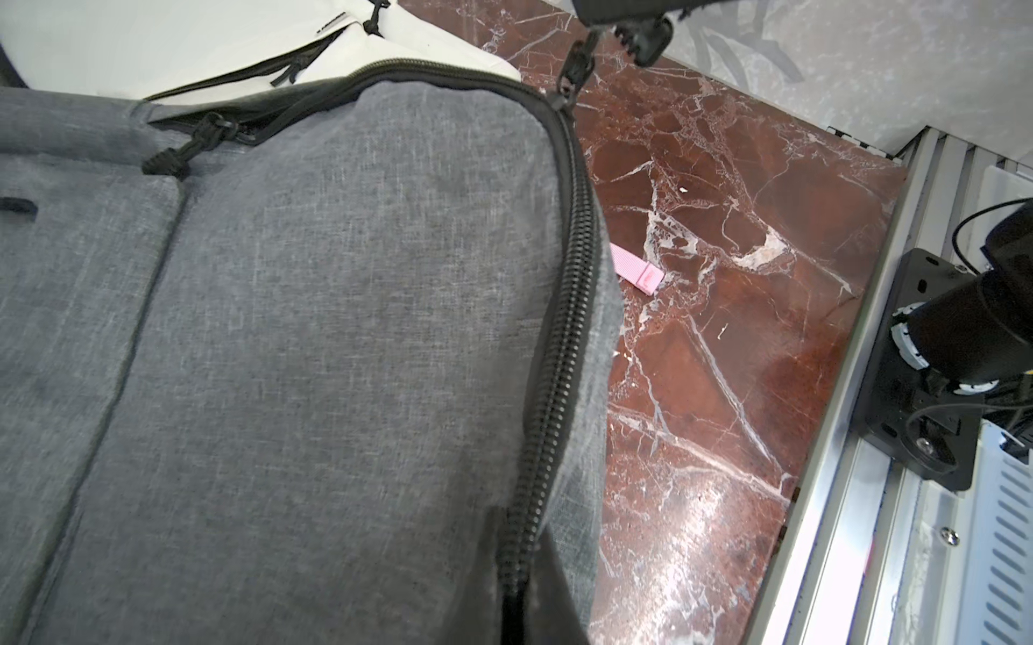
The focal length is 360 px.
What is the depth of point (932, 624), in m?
0.214
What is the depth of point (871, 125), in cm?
46.4
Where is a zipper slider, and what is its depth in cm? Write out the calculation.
Location: (217, 128)
Edges: (157, 175), (229, 119)
Size in the image = √((229 - 157)² + (175 - 119)²) = 91 px
Actual size ≈ 4.7 cm
Depth = focal length · actual size / size in the image = 360 · 4.7 / 91 = 18.6 cm
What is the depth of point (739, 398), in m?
0.272
